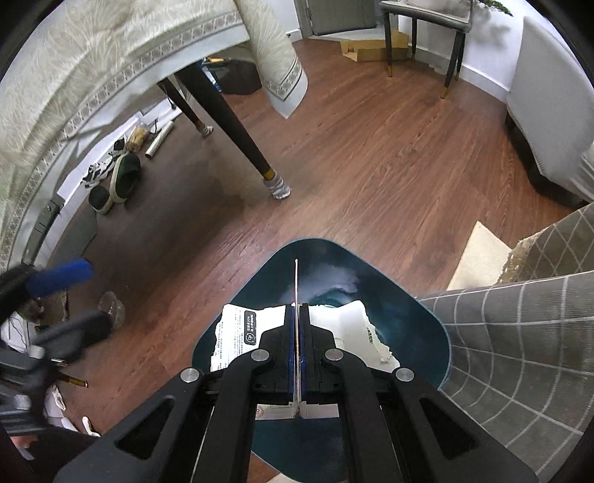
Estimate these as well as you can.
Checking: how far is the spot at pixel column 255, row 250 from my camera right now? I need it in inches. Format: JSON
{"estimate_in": 22.5}
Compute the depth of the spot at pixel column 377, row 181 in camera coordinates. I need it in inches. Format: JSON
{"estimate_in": 23.3}
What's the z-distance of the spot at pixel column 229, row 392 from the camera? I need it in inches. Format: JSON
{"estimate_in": 2.2}
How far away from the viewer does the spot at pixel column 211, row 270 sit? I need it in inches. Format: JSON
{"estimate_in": 22.6}
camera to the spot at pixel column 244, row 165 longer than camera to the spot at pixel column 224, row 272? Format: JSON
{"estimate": true}
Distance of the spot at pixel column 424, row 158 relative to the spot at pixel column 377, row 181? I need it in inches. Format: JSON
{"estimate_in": 8.2}
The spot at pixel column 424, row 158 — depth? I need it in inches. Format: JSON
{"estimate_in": 23.5}
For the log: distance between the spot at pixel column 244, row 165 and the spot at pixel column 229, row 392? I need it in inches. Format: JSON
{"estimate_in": 29.1}
